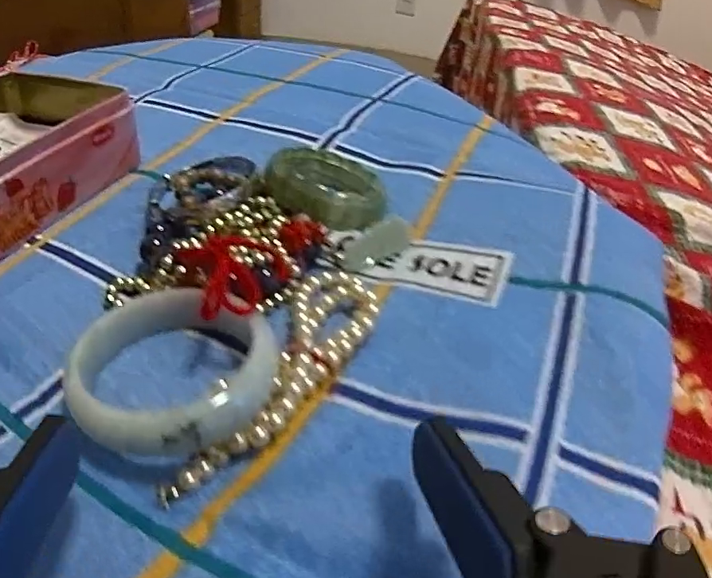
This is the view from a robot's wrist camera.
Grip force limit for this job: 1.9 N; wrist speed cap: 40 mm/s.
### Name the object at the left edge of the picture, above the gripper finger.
an open pink box

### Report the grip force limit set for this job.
The grip force limit is 1.9 N.

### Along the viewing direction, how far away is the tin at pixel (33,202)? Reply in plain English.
It's 7.8 inches away.

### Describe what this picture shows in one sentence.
A pile of bangles, bead strands and red cord ornaments lies on a blue patterned tablecloth between two dark gripper fingers, with a pink box to the left and a red patterned cloth behind on the right.

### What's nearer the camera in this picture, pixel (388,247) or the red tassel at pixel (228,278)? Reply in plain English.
The red tassel at pixel (228,278) is in front.

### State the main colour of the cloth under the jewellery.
blue

